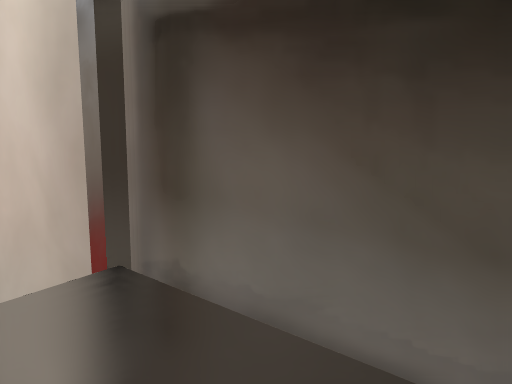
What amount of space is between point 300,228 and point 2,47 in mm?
953

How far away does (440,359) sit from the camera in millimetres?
539

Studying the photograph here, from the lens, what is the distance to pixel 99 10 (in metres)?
0.700

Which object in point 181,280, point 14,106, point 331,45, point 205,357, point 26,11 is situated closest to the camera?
point 205,357

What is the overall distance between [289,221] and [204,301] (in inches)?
6.58

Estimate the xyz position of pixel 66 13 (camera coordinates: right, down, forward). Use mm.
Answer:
(-394, -371, 927)

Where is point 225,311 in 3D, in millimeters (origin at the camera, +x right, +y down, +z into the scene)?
(-38, 149, 554)

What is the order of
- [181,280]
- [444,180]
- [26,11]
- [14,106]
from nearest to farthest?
[444,180] → [181,280] → [26,11] → [14,106]

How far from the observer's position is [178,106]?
0.758 m

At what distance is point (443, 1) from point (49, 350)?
55.6 centimetres

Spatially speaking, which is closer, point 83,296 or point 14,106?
point 83,296

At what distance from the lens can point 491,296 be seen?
0.492m

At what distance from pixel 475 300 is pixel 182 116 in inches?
20.28

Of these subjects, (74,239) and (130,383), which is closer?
(130,383)

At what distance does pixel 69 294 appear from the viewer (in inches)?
23.38

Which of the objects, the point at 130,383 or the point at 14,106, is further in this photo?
the point at 14,106

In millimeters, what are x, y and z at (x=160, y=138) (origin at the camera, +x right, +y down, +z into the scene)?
(-171, -96, 799)

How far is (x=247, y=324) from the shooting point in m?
0.523

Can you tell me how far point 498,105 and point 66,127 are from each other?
859 millimetres

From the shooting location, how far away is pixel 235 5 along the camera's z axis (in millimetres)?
652

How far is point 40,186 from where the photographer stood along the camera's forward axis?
1.109 metres

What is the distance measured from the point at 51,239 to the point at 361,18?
3.018ft

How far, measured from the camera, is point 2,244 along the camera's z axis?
4.290 ft
